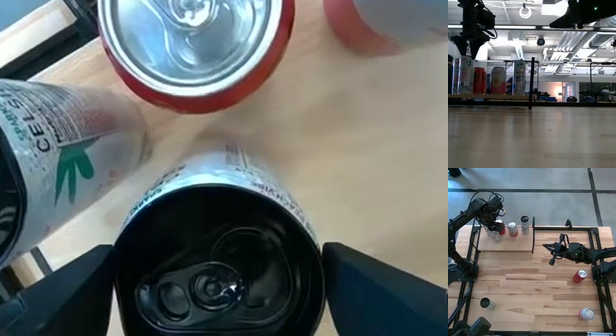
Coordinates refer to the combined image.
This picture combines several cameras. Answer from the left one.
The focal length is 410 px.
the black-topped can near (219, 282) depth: 103 millimeters
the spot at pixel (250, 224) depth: 104 millimeters
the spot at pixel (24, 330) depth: 58 millimeters
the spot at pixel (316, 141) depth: 246 millimeters
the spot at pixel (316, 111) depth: 242 millimeters
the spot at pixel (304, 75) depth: 239 millimeters
